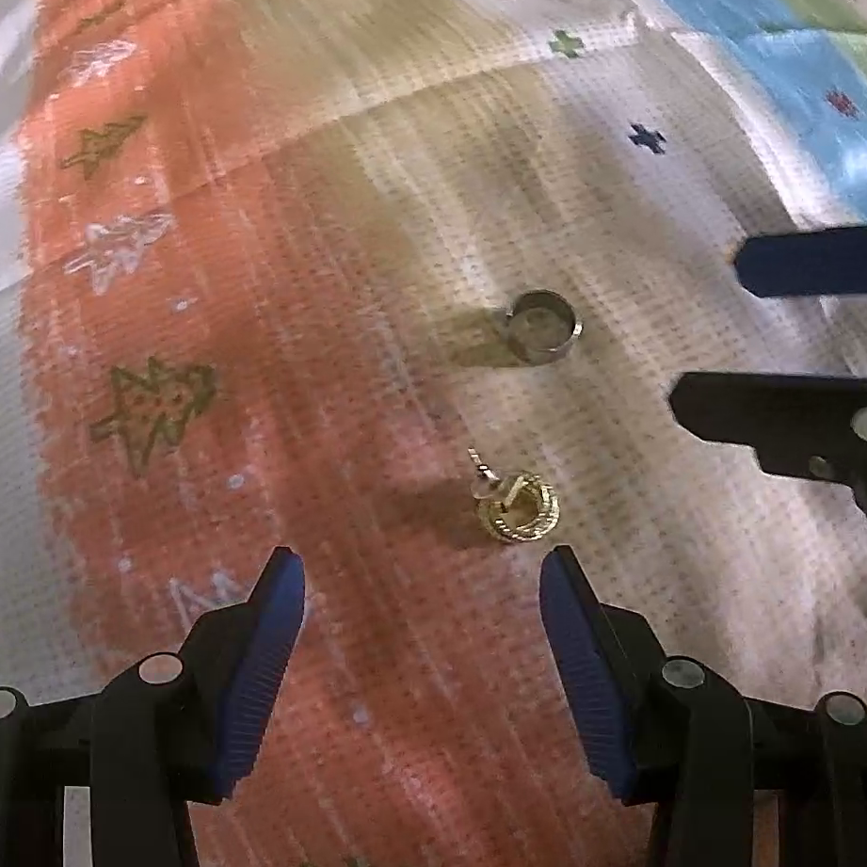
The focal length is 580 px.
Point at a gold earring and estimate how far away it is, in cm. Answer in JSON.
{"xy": [517, 511], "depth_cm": 14.2}
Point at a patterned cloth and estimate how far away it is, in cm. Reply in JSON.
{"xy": [104, 260], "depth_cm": 17.5}
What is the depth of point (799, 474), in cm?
8.8
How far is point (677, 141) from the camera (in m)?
0.185
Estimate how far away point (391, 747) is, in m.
0.124
